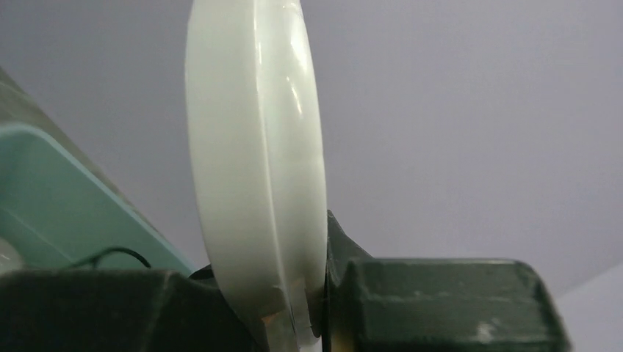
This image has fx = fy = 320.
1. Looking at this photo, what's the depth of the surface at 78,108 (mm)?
592 mm, roughly.
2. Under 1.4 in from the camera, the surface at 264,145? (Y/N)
N
